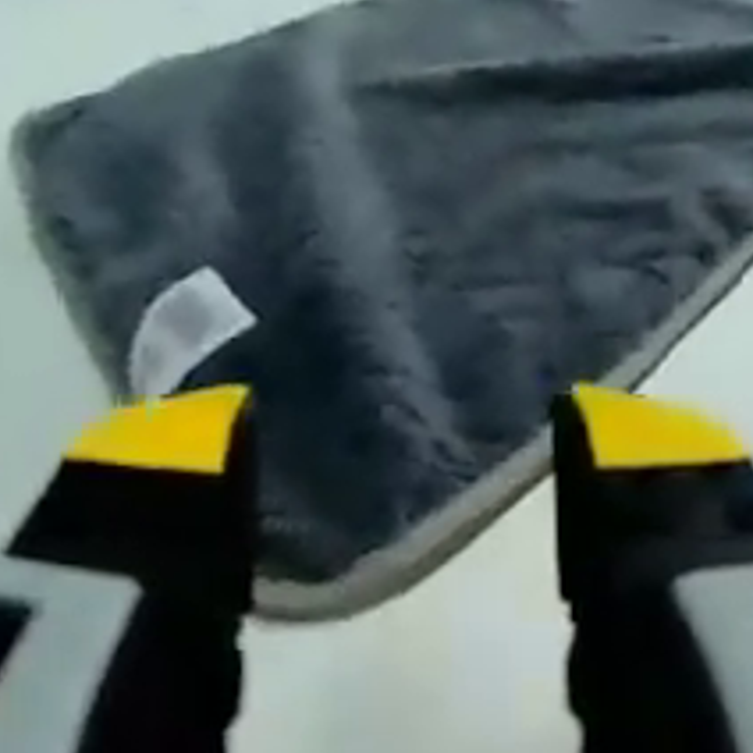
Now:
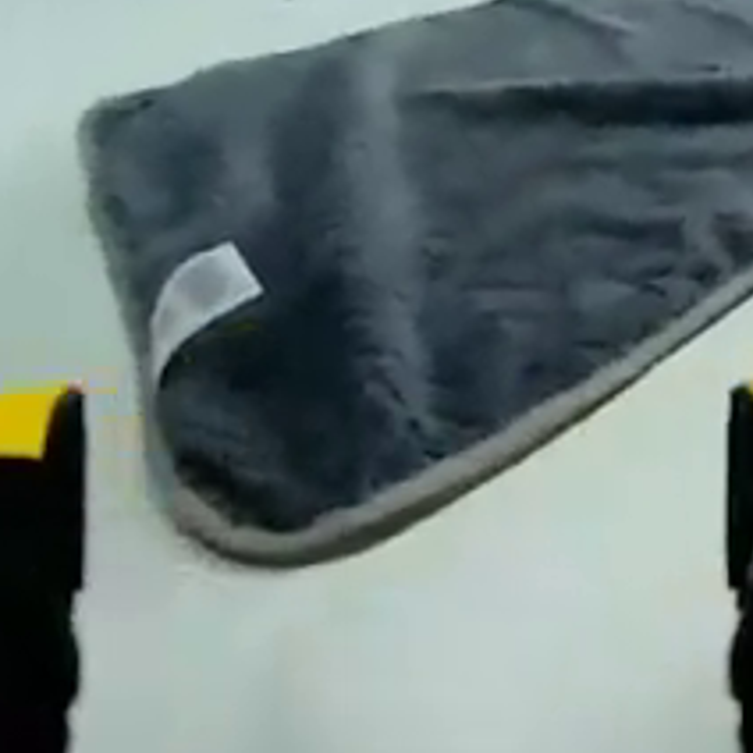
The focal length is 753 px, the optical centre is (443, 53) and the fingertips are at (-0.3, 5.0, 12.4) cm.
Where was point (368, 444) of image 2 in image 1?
[395, 474]
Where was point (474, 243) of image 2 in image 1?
[455, 239]
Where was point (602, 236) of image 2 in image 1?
[589, 221]
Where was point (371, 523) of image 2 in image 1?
[412, 561]
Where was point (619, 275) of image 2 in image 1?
[614, 260]
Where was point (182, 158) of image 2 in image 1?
[130, 171]
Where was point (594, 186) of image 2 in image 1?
[570, 169]
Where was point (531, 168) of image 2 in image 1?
[499, 155]
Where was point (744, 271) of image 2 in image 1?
[740, 246]
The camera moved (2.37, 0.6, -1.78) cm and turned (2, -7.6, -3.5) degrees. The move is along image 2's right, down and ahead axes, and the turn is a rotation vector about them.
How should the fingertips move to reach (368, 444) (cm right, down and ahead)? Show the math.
Match in image 1: (395, 474)
Lens distortion: noticeable, but triangulation still works here
Without the rotation = (395, 474) rotated by (-2, 7.6, 3.5) degrees = (468, 508)
Parallax in x = 468 - 368 = 100 px
Pixels from centre = 468 - 443 = 25 px
Depth = (focal length * move right - pixels from centre * move ahead) / parallax = (753 * 2.37 - 25 * (-1.78)) / 100 = (1784.61 - (-44.5)) / 100 = 1829.11 / 100 = 18.3 cm
Right of the camera: about -2.0 cm
Down from the camera: about 10.6 cm
Offset = (right, down, depth) - fingertips = (-2.0, 10.6, 18.3) - (-0.3, 5.0, 12.4) = (-1.7, 5.6, 5.9) cm
Between the fingers? no
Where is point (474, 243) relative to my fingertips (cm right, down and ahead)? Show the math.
Match in image 1: (455, 239)
Lens distortion: small
Without the rotation = (455, 239) rotated by (-2, 7.6, 3.5) degrees = (544, 273)
Parallax in x = 544 - 474 = 70 px
Pixels from centre = 544 - 443 = 101 px
Depth = (focal length * move right - pixels from centre * move ahead) / parallax = (753 * 2.37 - 101 * (-1.78)) / 70 = (1784.61 - (-179.78)) / 70 = 1964.39 / 70 = 28.1 cm
Right of the camera = (x - centre x) * depth / focal length = (474 - 443) * 28.1 / 753 = 1.2 cm
Down from the camera = (y - centre y) * depth / focal length = (243 - 53) * 28.1 / 753 = 7.1 cm
Offset = (right, down, depth) - fingertips = (1.2, 7.1, 28.1) - (-0.3, 5.0, 12.4) = (1.5, 2.1, 15.7) cm
Between the fingers? no
